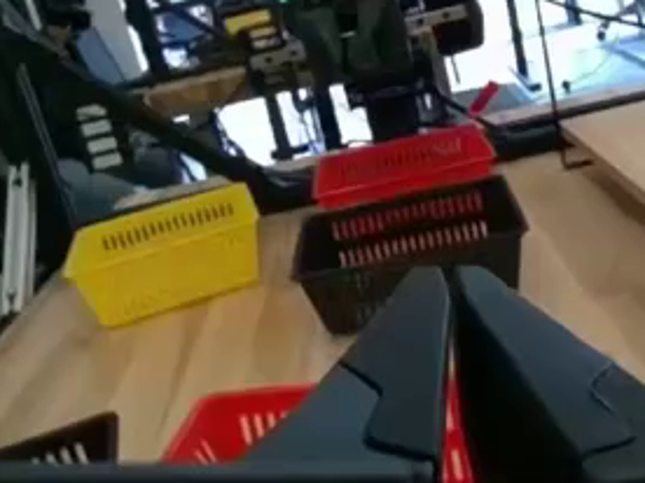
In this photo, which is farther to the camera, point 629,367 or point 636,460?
point 629,367

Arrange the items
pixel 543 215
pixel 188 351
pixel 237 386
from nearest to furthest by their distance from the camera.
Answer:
pixel 237 386, pixel 188 351, pixel 543 215

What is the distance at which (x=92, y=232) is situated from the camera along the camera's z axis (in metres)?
0.64

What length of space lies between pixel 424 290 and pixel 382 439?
36 mm

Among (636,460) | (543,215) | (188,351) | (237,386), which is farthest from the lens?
(543,215)

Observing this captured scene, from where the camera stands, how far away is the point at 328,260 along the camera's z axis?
0.60 m

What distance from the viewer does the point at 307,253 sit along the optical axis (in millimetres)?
580

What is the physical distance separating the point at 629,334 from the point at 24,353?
45.9 cm

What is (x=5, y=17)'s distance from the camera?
0.76 meters

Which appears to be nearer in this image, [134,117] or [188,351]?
[188,351]

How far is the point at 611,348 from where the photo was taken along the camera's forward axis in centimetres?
42.8

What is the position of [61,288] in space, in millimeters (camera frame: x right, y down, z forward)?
(-242, 42, 745)

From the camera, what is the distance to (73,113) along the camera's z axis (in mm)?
819

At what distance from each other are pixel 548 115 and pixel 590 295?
382 mm

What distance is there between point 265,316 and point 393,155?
8.62 inches

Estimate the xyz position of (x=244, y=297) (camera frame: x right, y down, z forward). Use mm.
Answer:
(-61, 44, 625)

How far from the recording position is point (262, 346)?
542 millimetres

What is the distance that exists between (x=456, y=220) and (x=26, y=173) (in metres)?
0.44

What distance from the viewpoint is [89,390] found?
21.48 inches

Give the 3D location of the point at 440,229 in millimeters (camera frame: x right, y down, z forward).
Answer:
(98, -10, 618)

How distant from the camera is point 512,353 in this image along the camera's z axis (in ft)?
0.26

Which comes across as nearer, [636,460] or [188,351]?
[636,460]

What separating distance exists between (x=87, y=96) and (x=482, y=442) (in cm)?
77.2
